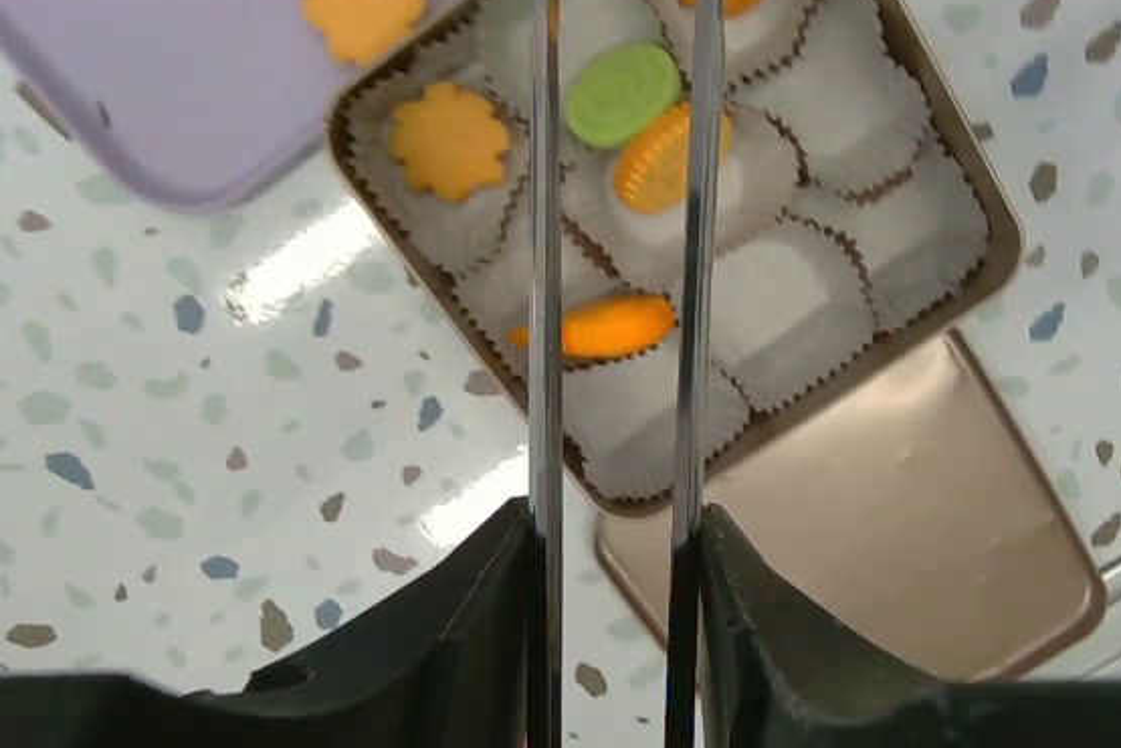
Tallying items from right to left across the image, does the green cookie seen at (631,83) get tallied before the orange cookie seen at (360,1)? Yes
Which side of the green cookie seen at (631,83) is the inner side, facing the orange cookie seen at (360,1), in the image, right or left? Left
